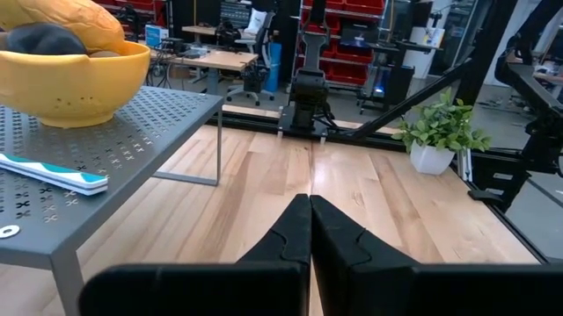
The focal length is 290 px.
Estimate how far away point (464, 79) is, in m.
0.625
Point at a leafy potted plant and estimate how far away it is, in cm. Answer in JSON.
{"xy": [438, 135], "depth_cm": 55.8}
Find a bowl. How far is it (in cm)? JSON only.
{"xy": [69, 89], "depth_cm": 22.0}
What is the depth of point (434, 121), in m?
0.559
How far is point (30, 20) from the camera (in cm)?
22.9
